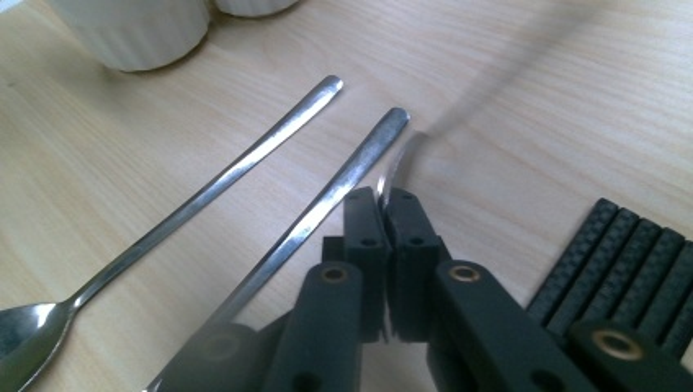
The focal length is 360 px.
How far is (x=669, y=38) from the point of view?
0.160m

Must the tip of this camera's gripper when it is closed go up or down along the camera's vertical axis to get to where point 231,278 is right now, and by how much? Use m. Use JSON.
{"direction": "down", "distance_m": 0.022}

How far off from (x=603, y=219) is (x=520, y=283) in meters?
0.036

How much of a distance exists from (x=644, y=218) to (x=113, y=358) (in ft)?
0.574

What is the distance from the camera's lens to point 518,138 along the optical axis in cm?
14.0

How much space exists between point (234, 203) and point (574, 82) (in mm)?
151

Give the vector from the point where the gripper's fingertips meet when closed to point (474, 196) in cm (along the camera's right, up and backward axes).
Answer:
(3.8, 0.6, -1.6)

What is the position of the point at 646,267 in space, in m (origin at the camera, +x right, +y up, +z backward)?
(0.091, -0.022, -0.107)

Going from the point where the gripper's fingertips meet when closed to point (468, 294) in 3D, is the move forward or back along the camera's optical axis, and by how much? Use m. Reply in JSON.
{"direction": "back", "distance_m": 0.049}

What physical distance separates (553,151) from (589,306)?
60 mm

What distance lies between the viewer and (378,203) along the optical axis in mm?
105

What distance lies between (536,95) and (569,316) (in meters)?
0.092

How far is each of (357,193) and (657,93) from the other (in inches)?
5.30

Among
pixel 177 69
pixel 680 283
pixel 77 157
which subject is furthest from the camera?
pixel 177 69

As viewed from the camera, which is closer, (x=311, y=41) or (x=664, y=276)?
(x=664, y=276)

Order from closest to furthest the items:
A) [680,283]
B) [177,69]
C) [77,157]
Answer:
1. [680,283]
2. [77,157]
3. [177,69]

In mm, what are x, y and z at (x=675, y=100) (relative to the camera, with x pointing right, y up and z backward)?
(134, 38, -143)

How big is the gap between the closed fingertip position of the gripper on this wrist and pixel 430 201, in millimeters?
28

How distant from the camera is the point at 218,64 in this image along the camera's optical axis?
0.574ft

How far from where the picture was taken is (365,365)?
0.100 metres

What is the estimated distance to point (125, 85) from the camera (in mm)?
173

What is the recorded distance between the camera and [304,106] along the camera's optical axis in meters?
0.155

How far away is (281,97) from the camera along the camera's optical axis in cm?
16.0

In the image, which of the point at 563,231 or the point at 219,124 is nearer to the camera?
the point at 563,231

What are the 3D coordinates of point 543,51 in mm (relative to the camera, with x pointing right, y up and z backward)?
(91, 66, -163)

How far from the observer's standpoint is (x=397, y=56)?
0.551ft

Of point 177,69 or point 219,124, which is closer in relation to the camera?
point 219,124
